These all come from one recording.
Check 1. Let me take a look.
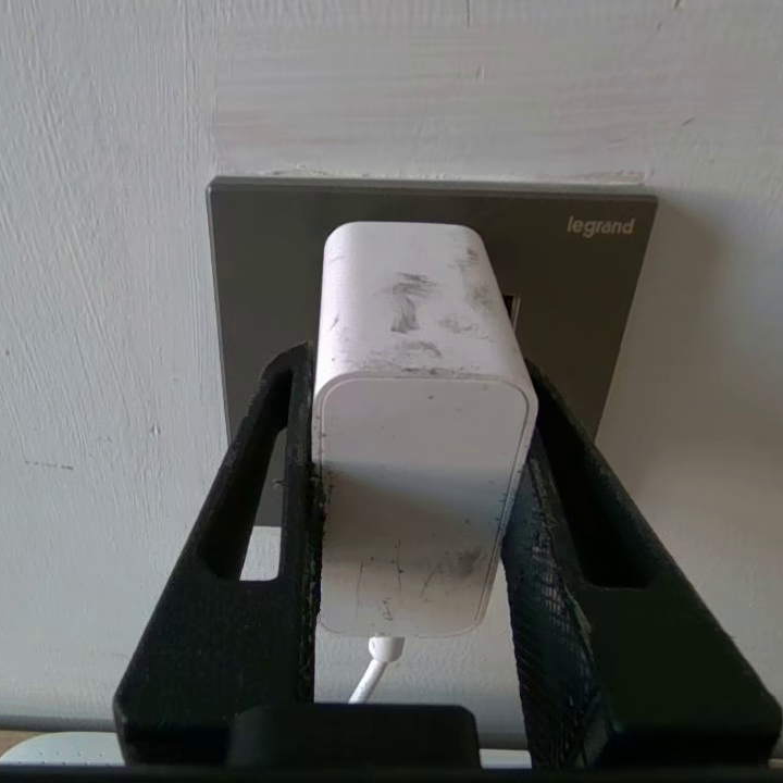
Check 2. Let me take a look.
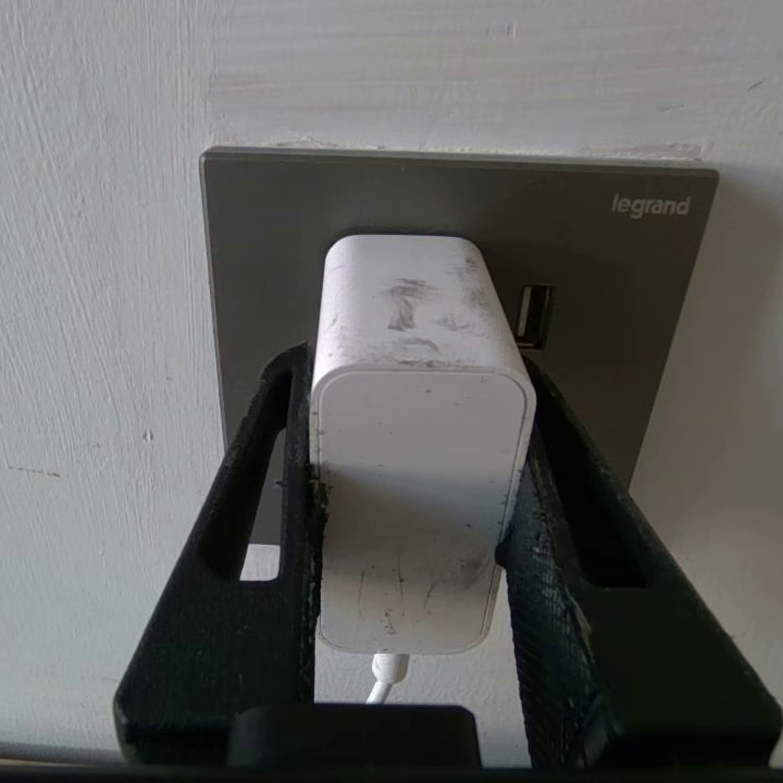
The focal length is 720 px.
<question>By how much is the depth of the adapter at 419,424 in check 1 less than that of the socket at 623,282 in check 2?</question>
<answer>3.6 centimetres</answer>
